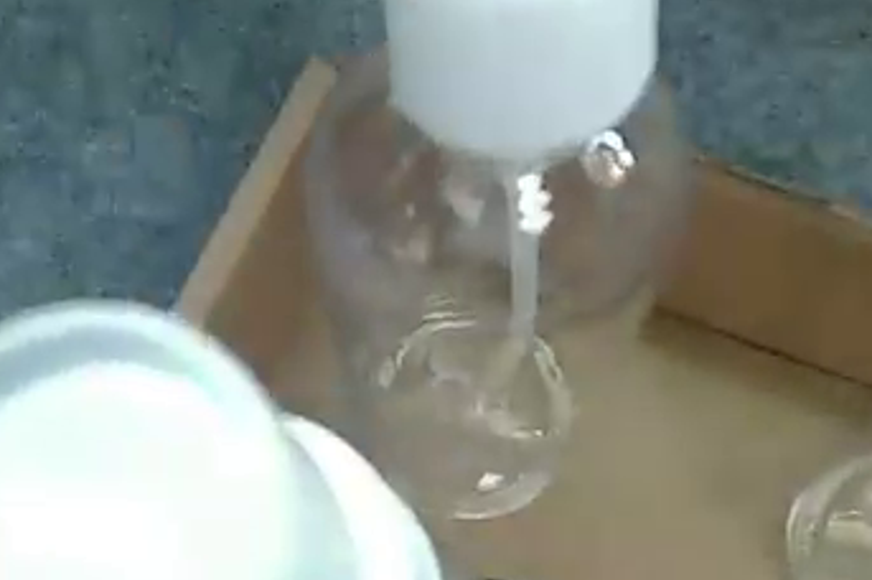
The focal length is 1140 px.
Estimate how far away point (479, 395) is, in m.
0.141
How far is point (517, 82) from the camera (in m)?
0.090
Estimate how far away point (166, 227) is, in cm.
21.8
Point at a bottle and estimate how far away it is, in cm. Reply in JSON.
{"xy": [497, 166], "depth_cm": 10.4}
